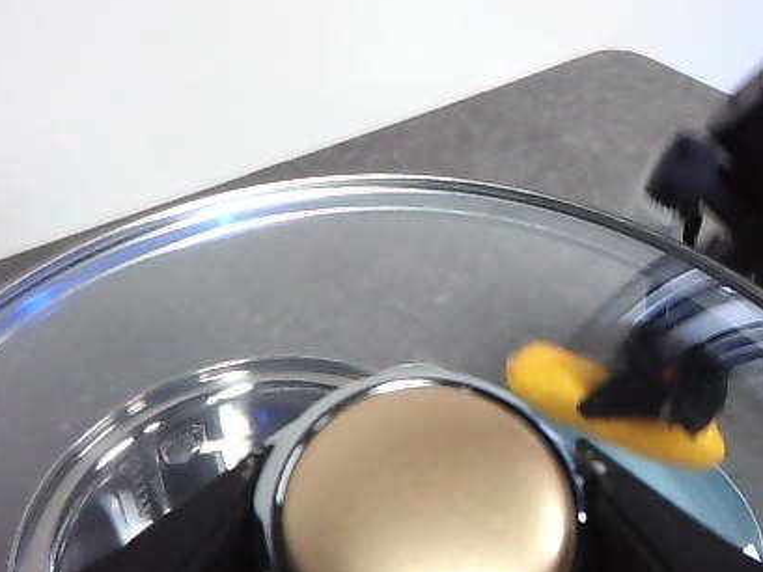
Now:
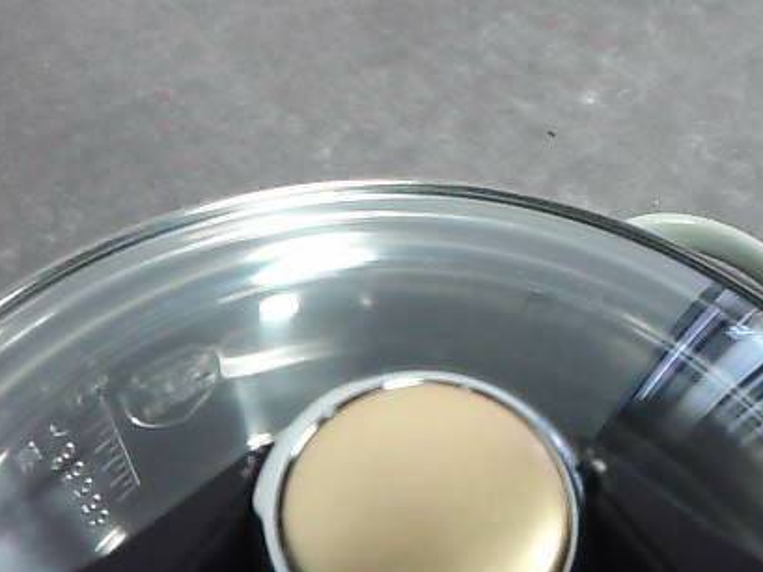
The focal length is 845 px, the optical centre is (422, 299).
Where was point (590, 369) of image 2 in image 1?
hidden
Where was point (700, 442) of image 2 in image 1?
hidden
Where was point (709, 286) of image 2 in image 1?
hidden
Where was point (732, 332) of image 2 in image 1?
hidden
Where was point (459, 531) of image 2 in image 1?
moved
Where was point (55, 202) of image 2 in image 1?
[115, 369]
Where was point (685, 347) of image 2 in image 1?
hidden
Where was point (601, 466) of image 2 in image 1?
on the gripper
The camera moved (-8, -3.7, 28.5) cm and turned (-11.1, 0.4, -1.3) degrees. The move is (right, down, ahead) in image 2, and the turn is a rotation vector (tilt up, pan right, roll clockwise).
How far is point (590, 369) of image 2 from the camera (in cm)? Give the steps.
Match in image 1: hidden, so can't triangulate
Depth ≈ 21.6 cm
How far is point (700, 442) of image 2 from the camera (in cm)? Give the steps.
Match in image 1: hidden, so can't triangulate
Depth ≈ 20.3 cm
